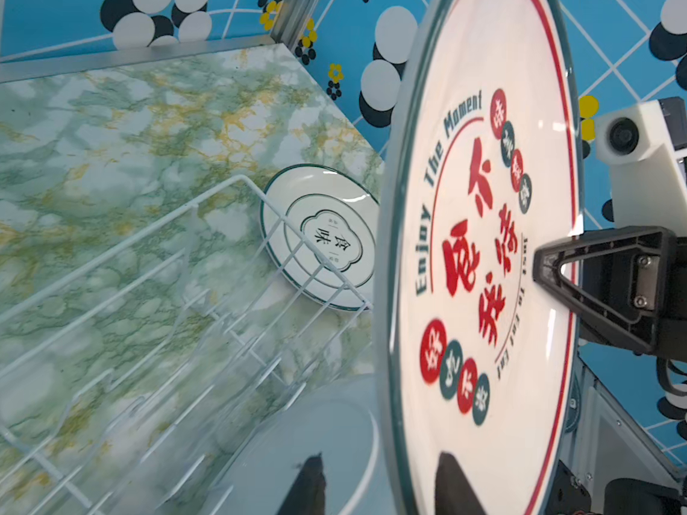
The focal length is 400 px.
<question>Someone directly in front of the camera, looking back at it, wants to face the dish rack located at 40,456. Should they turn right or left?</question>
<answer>Right.</answer>
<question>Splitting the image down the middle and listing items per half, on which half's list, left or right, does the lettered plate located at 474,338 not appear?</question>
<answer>Left.</answer>
